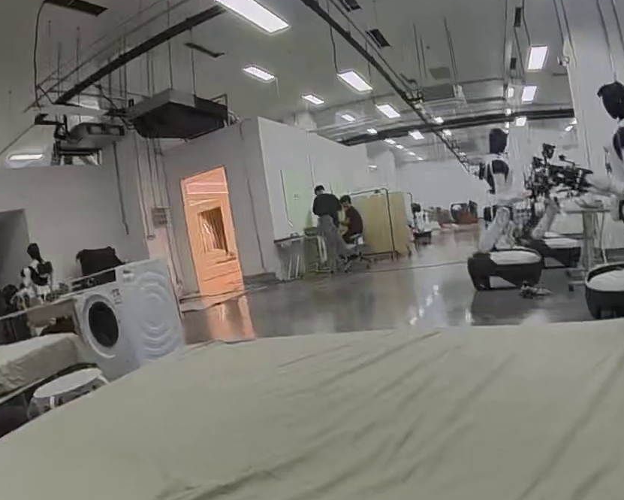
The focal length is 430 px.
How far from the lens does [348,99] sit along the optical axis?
28.390 ft

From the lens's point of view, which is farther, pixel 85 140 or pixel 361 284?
pixel 85 140

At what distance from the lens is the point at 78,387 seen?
1463 millimetres

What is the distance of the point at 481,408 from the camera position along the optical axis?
0.62 metres

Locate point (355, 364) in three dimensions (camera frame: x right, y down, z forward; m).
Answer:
(0.102, 0.272, 0.994)

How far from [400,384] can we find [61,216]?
26.389 ft

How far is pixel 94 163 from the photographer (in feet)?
26.38

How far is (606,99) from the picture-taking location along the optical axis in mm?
2232

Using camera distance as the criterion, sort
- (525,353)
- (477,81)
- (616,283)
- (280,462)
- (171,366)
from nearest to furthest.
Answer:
(280,462)
(525,353)
(171,366)
(616,283)
(477,81)

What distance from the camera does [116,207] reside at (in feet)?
27.28

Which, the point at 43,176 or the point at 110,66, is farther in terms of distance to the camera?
the point at 43,176

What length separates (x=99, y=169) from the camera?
811.3 cm

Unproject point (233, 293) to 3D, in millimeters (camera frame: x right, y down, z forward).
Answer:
(-1417, 745, 7701)

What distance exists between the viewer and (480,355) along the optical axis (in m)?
0.89

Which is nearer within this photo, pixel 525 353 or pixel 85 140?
pixel 525 353

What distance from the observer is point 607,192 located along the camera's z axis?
2.13 m

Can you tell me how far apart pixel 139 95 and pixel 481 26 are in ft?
21.64

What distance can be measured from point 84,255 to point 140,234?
5.37 m

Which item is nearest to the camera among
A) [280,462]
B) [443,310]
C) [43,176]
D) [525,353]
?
[280,462]

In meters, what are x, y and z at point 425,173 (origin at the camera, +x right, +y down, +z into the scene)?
(2.086, -1.505, 7.934)

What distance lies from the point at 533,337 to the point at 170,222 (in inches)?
338.24

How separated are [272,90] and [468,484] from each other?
9211mm

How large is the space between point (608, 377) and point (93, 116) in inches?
341.86
